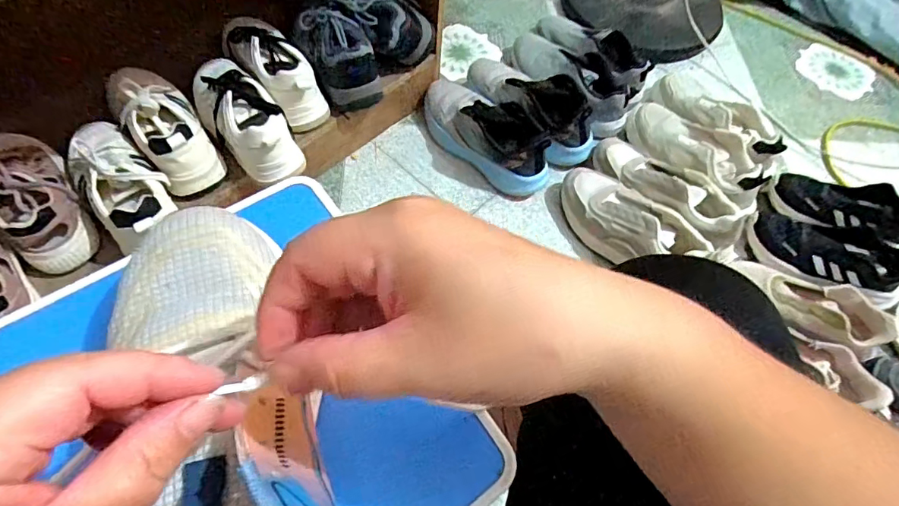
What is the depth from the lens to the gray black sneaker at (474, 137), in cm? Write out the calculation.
Opposite edges: (423, 103), (548, 177)
True size across the line of sight ≈ 26.3 cm
Size in pixels = √((548 − 423)² + (177 − 103)²) = 145 px
Focal length ≈ 490 px
Distance = focal length × true size ÷ size in pixels = 490 × 26.3 ÷ 145 = 88.9 cm
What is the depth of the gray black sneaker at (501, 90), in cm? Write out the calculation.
Opposite edges: (478, 58), (585, 160)
True size across the line of sight ≈ 27.8 cm
Size in pixels = √((585 − 478)² + (160 − 58)²) = 148 px
Distance = focal length × true size ÷ size in pixels = 490 × 27.8 ÷ 148 = 92.0 cm
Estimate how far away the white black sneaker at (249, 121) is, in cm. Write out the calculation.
Opposite edges: (202, 65), (297, 175)
True size across the line of sight ≈ 21.6 cm
Size in pixels = √((297 − 202)² + (175 − 65)²) = 145 px
Distance = focal length × true size ÷ size in pixels = 490 × 21.6 ÷ 145 = 73.0 cm
